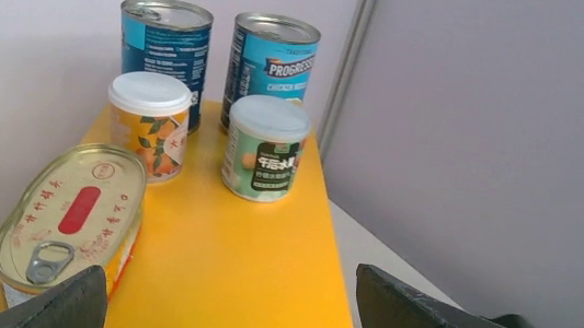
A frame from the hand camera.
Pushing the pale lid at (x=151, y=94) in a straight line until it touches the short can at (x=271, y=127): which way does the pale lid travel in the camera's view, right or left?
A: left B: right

B

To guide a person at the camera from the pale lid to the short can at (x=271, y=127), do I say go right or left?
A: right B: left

A

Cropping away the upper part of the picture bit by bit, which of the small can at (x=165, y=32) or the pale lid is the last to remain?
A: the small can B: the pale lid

B

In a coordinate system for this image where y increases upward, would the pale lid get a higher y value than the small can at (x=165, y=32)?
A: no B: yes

A

